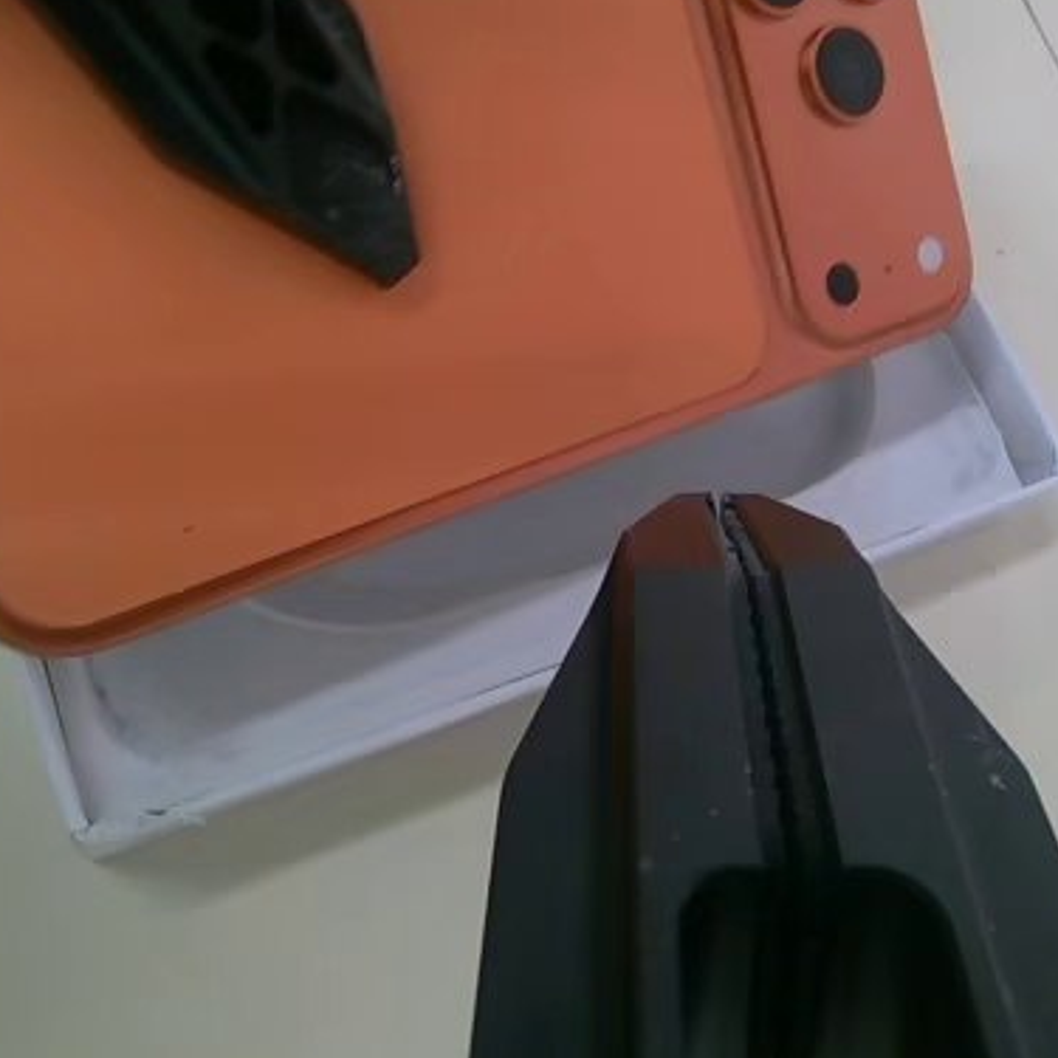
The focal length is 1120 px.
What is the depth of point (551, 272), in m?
0.150
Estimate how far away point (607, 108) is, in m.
0.155
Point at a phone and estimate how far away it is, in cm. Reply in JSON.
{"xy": [664, 97], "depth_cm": 16.1}
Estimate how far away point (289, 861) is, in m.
0.161
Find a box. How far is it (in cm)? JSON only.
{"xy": [235, 703], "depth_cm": 16.7}
